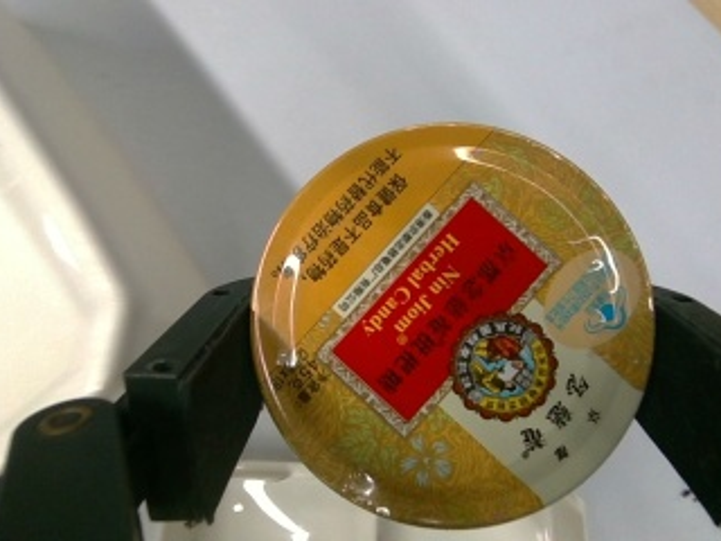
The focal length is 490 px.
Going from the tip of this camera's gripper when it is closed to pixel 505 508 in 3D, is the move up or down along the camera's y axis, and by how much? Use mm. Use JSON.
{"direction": "down", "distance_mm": 32}

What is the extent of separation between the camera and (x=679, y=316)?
7.8 centimetres

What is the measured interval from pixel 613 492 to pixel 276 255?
0.213m

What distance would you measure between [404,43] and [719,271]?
0.655 ft

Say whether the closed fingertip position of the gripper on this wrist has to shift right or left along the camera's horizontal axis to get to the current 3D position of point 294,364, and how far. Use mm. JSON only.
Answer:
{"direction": "left", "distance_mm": 27}

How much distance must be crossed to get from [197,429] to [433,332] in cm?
3.8

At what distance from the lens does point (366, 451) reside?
7.9cm

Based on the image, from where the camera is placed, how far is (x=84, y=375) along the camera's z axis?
0.235 meters

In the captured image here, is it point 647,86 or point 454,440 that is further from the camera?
point 647,86

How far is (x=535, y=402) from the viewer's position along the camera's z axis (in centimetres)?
7.8

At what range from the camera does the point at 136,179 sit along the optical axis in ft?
0.824

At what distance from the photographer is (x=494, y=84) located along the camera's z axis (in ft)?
0.834

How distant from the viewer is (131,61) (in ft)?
0.856

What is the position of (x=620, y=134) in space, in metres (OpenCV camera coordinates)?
(0.137, -0.072, 0.247)

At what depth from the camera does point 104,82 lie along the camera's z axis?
0.260m

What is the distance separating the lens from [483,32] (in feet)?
0.851

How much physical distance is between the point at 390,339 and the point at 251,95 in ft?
0.692

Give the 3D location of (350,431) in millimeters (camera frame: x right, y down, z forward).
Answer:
(-1, 26, 80)

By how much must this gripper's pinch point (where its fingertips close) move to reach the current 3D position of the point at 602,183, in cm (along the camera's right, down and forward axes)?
(10.8, -5.1, 13.1)

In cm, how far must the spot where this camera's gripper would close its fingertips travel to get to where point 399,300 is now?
3.2

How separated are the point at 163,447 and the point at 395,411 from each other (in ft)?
0.113

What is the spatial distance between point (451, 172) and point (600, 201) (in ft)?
0.084

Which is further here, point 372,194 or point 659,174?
point 659,174

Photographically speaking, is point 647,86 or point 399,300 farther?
point 647,86

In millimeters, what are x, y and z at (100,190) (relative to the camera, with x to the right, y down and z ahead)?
(-128, -40, 251)
